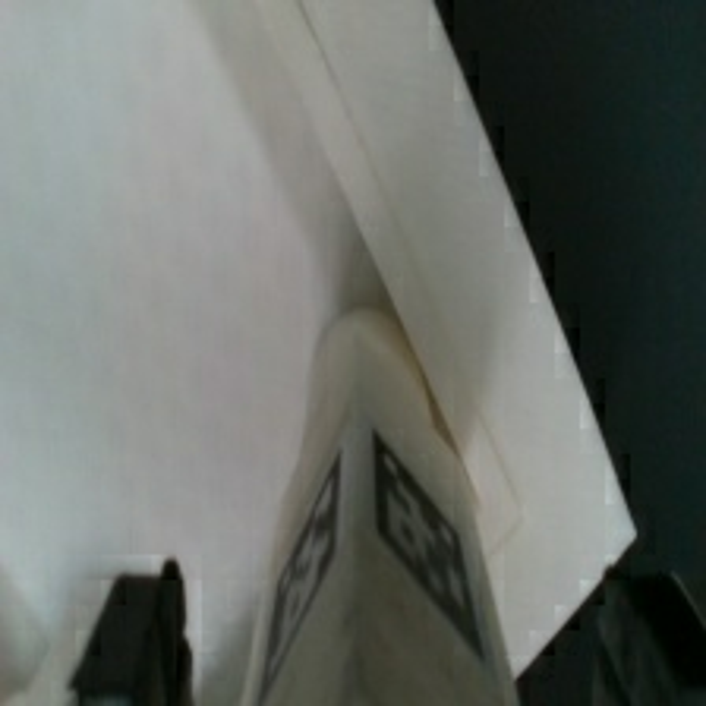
**Question:** distance from camera to the surface at (130, 546)? [cm]
**Answer:** 14.7

**Question:** Please identify which of the surface at (549, 168) and the surface at (326, 575) is nearest the camera.
**Answer:** surface at (326, 575)

**Question:** Identify whichever of the surface at (215, 603) and the surface at (64, 190) lies farther from the camera.
**Answer:** surface at (215, 603)

**Question:** What's the range from the camera to the surface at (445, 263)? [cm]
**Answer:** 10.7

**Question:** The surface at (215, 603) from the surface at (130, 546), distance? [cm]
**Answer:** 2.6

**Question:** What's the camera depth reading for the surface at (590, 102)? [cm]
**Answer:** 12.9

